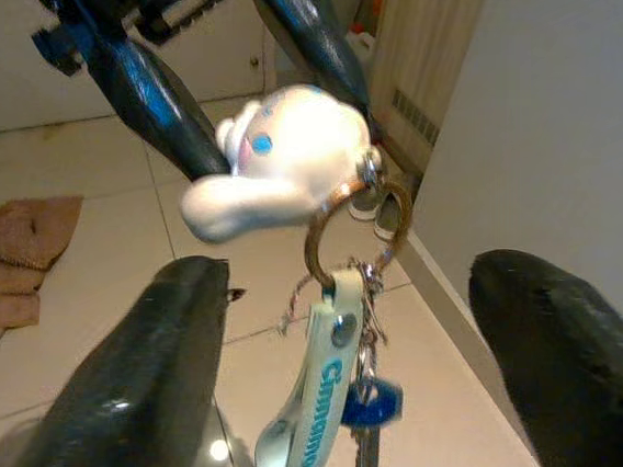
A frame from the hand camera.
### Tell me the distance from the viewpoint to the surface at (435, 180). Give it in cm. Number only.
90

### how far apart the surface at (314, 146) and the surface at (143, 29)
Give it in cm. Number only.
8

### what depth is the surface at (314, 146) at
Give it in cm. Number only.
11

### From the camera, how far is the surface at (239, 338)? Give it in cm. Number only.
94

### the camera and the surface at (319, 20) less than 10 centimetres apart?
no

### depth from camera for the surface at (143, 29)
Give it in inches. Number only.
6

